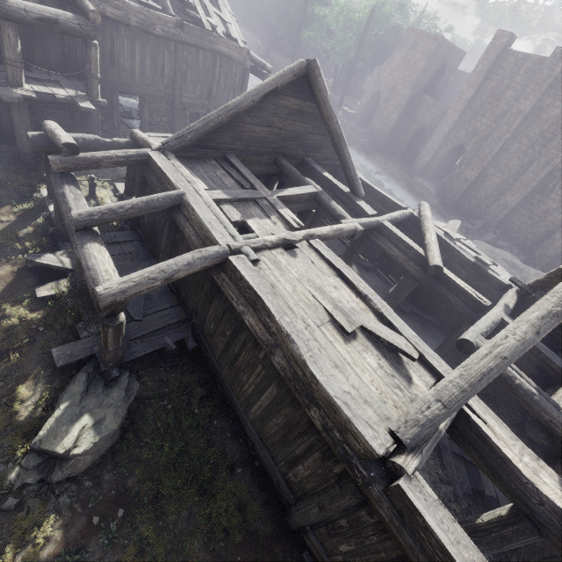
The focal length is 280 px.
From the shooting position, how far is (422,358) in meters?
5.80

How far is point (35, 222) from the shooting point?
8922 mm

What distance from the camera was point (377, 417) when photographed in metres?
4.52

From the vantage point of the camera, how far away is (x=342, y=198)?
10875 millimetres

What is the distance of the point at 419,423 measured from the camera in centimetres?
423

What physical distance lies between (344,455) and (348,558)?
2.18 m

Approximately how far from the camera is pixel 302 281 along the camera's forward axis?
6.24m

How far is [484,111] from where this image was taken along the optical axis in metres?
25.4

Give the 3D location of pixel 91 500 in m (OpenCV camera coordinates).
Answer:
(-3.50, 4.07, 5.20)

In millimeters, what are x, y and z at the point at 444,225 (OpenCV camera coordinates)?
(7713, -2626, 13234)

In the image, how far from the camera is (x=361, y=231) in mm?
8992

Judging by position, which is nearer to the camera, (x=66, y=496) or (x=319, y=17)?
(x=66, y=496)

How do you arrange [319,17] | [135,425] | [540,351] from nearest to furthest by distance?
[135,425] → [540,351] → [319,17]

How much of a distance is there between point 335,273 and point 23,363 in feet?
24.6

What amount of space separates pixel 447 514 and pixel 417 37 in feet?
127

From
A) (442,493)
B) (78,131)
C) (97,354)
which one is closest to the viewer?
(97,354)

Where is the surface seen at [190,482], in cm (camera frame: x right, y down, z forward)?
(-180, 399, 556)

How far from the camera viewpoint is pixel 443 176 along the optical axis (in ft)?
99.8

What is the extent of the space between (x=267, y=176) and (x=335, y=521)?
10890mm

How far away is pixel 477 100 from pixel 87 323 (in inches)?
1349

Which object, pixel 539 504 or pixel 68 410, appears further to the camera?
pixel 68 410

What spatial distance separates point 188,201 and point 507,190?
2919 centimetres

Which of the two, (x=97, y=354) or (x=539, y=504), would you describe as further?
(x=97, y=354)
